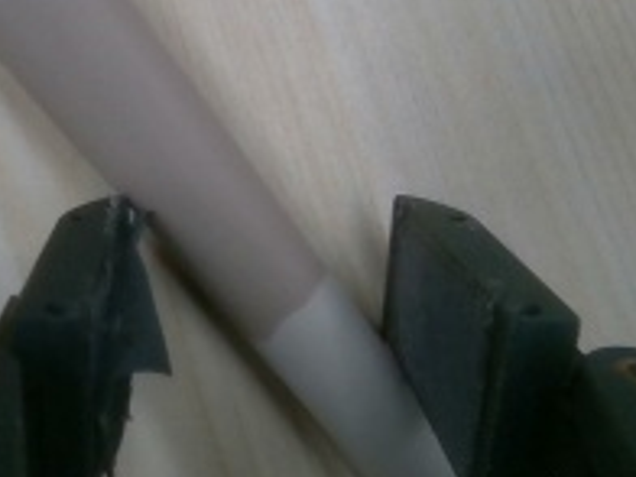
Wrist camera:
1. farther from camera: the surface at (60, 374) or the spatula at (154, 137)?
the spatula at (154, 137)
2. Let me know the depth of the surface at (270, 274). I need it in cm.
8.8 centimetres
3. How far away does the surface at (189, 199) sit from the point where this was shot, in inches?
3.4 inches
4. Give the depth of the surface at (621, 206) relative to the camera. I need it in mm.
126 millimetres
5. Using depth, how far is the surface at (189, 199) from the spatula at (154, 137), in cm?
0.9 centimetres
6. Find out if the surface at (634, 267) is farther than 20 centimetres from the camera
no
